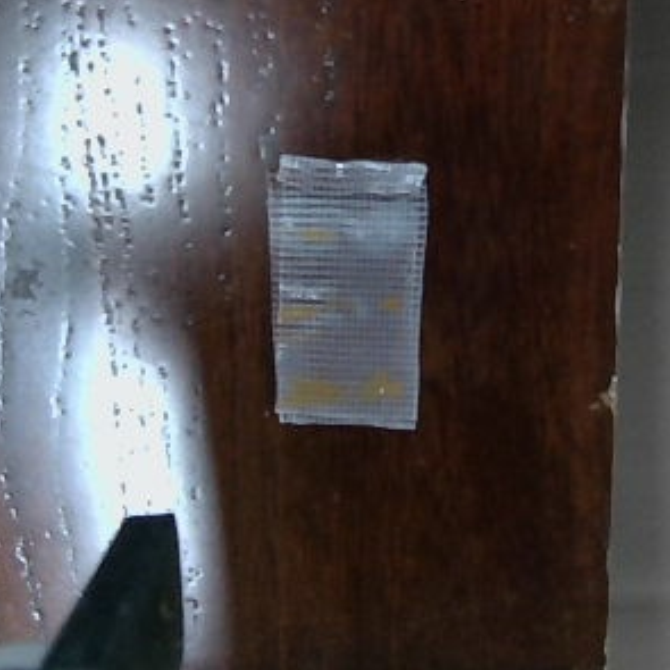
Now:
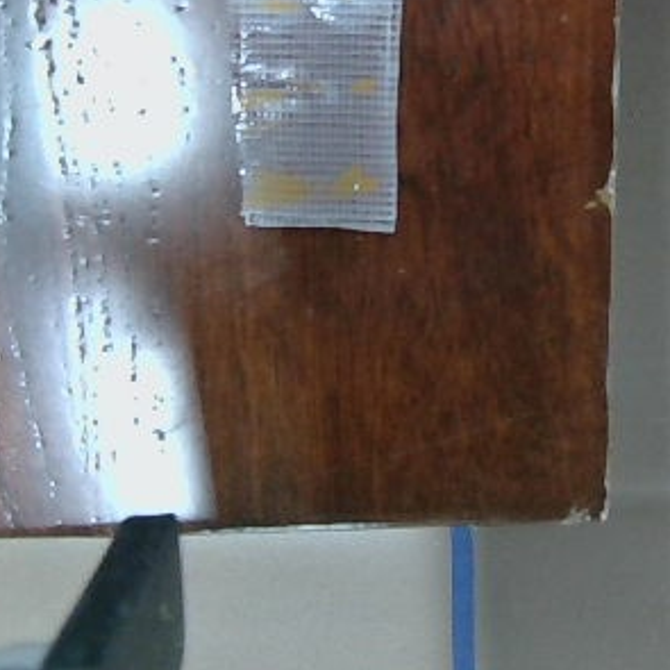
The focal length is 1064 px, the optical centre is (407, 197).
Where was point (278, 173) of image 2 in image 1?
[311, 378]
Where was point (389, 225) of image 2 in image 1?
[411, 423]
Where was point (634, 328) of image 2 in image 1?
[627, 436]
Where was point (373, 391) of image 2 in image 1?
[393, 568]
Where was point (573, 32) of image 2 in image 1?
[580, 259]
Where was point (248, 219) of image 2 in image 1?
[282, 417]
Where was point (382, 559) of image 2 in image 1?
hidden
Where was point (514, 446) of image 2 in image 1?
[521, 617]
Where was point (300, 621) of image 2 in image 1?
out of view
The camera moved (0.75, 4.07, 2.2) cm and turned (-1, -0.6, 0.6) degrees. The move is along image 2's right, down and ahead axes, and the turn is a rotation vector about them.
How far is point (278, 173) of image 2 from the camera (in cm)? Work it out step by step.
Same point in image 1: (311, 378)
Lens distortion: small
Corrected for the turn = (311, 378) rotated by (1, 0.6, -0.6) degrees = (324, 360)
Shift in y = 360 - 173 = 187 px
Pixels from centre = 360 - 197 = 163 px
Depth = (focal length × move down - pixels from centre × move ahead) / shift = (1064 × 4.07 - 163 × 2.2) / 187 = (4330.48 - 358.6) / 187 = 3971.88 / 187 = 21.2 cm
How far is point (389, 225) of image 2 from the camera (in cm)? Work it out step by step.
Same point in image 1: (411, 423)
Lens distortion: small
Corrected for the turn = (411, 423) rotated by (1, 0.6, -0.6) degrees = (424, 404)
Shift in y = 404 - 225 = 179 px
Pixels from centre = 404 - 197 = 207 px
Depth = (focal length × move down - pixels from centre × move ahead) / shift = (1064 × 4.07 - 207 × 2.2) / 179 = (4330.48 - 455.4) / 179 = 3875.08 / 179 = 21.6 cm
